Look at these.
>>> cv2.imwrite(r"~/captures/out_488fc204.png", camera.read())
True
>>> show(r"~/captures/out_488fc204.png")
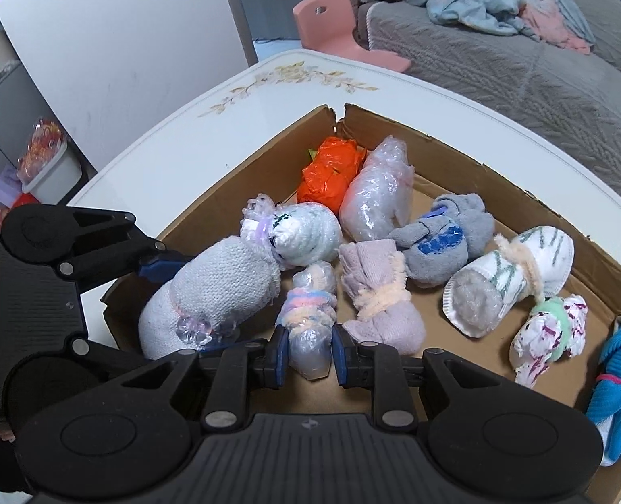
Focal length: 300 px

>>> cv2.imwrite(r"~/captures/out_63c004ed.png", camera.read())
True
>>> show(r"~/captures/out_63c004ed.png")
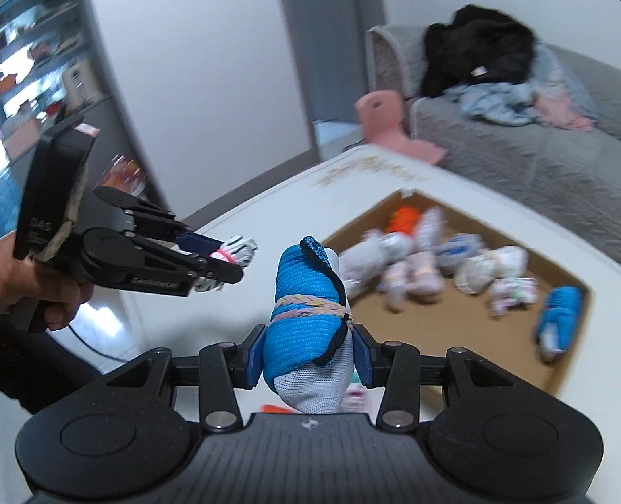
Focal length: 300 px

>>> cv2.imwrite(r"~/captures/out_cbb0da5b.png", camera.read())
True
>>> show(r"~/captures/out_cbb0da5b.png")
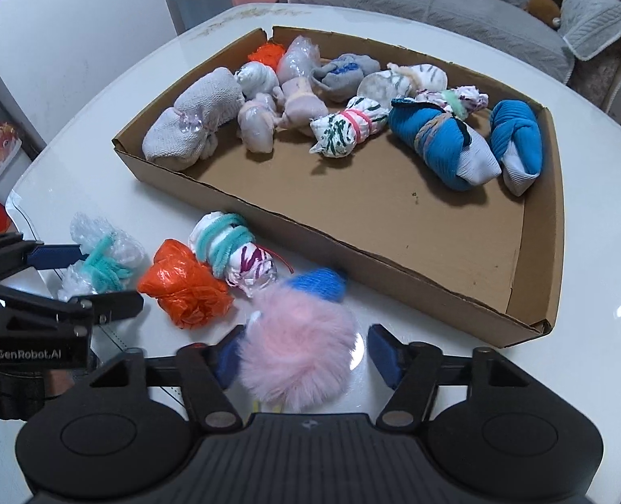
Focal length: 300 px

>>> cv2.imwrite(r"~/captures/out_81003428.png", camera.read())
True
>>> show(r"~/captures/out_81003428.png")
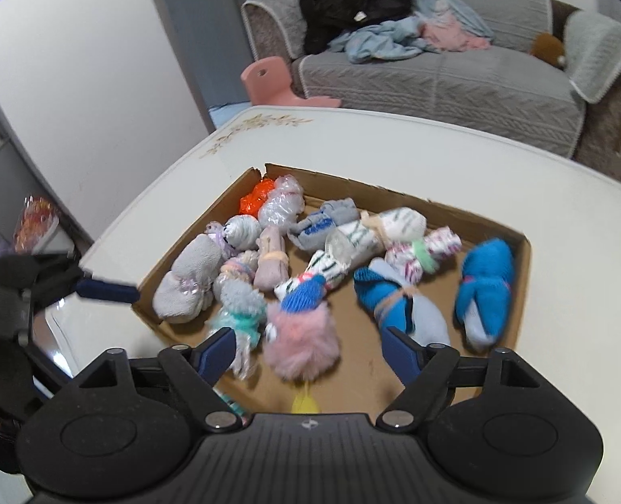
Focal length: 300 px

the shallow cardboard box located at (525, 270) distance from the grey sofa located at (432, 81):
95.0 centimetres
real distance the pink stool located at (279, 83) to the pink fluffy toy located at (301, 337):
118.2 centimetres
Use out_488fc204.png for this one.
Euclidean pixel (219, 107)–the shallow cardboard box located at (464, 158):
29.6 centimetres
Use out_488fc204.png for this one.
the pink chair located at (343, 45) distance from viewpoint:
84.0 centimetres
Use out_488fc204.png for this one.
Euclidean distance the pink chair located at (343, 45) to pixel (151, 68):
71.5 centimetres
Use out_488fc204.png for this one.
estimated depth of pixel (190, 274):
13.8 centimetres
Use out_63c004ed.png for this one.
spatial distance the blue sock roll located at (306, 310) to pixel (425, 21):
193.8 centimetres
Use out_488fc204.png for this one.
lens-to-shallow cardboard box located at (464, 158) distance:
17.3 centimetres
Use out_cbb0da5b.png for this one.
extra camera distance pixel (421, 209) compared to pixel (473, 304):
7.4 centimetres
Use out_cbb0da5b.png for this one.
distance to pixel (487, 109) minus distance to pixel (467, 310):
11.3 centimetres
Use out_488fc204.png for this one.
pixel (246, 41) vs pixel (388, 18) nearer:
Pixel (388, 18)
